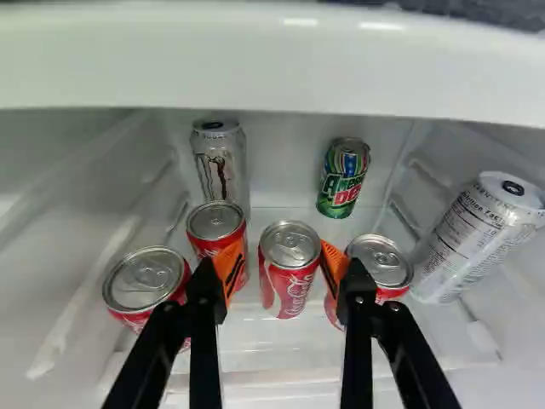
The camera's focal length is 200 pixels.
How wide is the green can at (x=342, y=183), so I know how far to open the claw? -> 62 millimetres.
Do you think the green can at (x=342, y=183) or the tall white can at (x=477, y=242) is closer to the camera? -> The tall white can.
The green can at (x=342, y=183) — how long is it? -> 128 millimetres.
